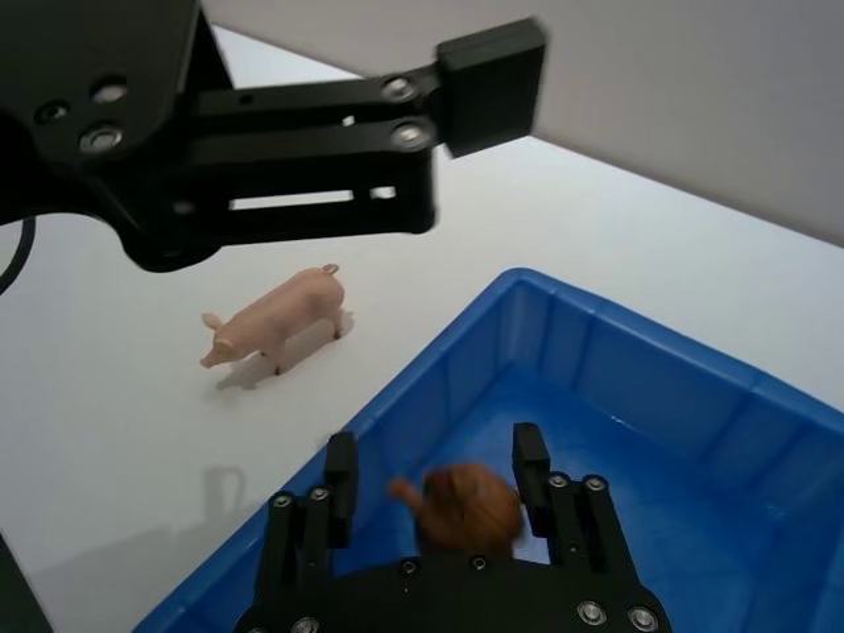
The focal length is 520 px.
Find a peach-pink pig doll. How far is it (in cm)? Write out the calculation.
Position in the image: (277, 323)
Edge pixels: (200, 363), (343, 298)
Span in the image = sqrt((343 - 200)^2 + (363 - 298)^2) = 157 px
True span: about 9.2 cm
Depth = focal length * true span / span in the image = 520 * 9.2 / 157 = 30.5 cm
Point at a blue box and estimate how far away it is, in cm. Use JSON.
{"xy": [632, 383], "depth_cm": 26.2}
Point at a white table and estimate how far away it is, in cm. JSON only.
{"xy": [132, 435], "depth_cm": 30.3}
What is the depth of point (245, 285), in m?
0.386
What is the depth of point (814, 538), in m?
0.200
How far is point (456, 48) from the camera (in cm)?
8.3
